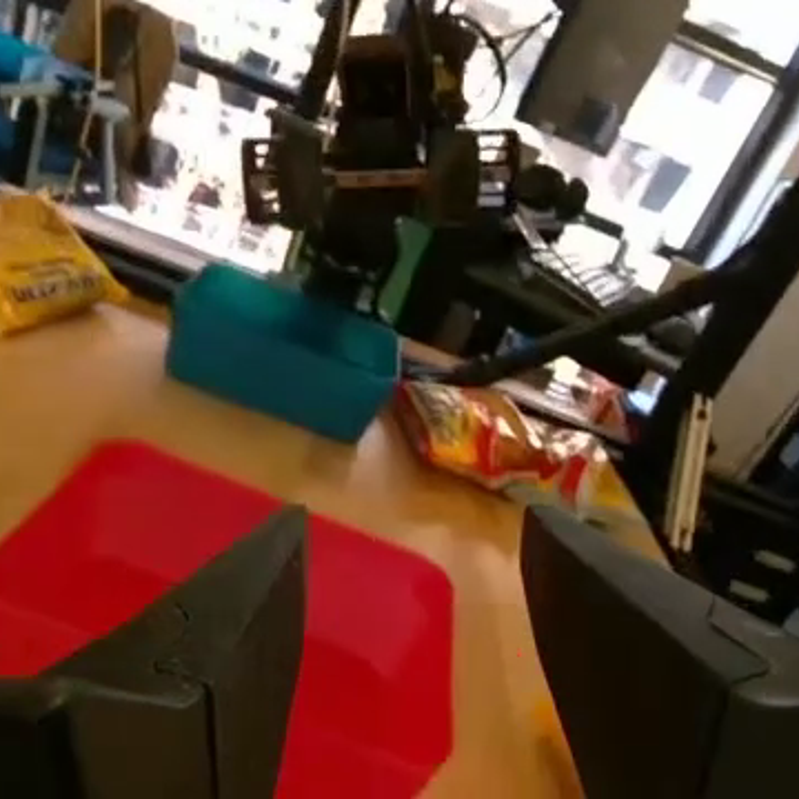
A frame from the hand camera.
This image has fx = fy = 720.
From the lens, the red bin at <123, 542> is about 35.6 cm away.
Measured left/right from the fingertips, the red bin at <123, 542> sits 12.1 cm left.
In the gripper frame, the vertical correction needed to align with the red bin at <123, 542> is 12.9 cm down.
